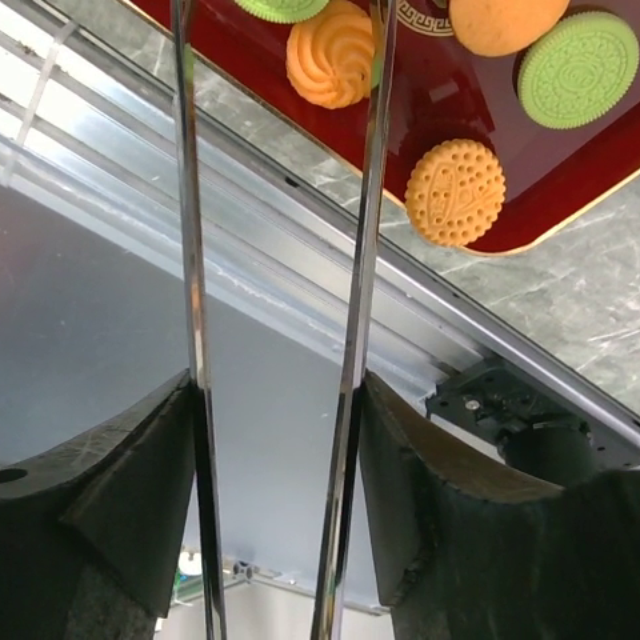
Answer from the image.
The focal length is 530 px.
Should a rope on the red rectangular tray @ (451, 92) be pulled leftwards to centre it in the frame?
yes

If I poke the red rectangular tray @ (451, 92) on its right side, will it slide toward the centre of the photo?
yes

